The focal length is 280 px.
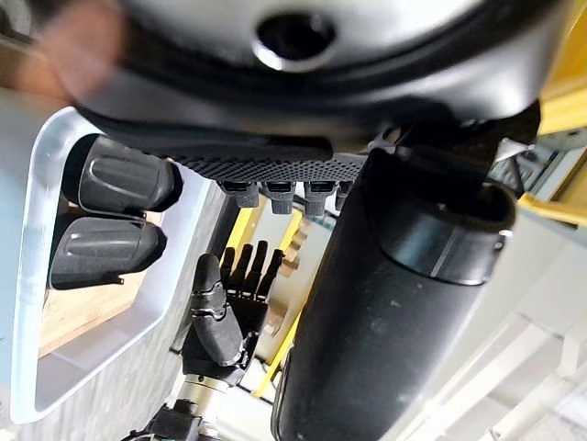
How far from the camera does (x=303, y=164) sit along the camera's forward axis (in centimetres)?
8.1

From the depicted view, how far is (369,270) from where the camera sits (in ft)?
0.202

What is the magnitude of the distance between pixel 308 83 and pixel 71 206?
576 millimetres

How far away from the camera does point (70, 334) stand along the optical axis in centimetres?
60.5

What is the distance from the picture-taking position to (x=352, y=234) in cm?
6.3

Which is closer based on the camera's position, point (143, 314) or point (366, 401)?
point (366, 401)

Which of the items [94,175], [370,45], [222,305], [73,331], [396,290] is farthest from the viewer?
[73,331]

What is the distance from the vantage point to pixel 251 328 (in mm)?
336

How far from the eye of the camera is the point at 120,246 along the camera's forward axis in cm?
57.1

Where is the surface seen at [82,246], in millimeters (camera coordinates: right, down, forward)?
(-401, 27, 493)

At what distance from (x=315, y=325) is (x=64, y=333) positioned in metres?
0.759

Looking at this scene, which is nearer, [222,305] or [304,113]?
[304,113]

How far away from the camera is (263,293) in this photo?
1.180 feet

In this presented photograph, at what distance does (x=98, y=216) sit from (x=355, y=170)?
577 mm

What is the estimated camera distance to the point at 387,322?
0.216ft

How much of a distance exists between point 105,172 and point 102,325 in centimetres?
39.9

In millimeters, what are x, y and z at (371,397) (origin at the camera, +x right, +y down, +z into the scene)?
(18, 47, 78)

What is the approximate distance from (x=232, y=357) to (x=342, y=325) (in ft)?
0.938

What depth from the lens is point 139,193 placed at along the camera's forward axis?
582 mm

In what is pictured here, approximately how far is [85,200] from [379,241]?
22.28 inches

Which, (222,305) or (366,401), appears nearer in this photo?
(366,401)

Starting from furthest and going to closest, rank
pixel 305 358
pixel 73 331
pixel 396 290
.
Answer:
pixel 73 331, pixel 305 358, pixel 396 290

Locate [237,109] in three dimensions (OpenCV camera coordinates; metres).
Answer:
(-0.013, -0.023, 0.053)
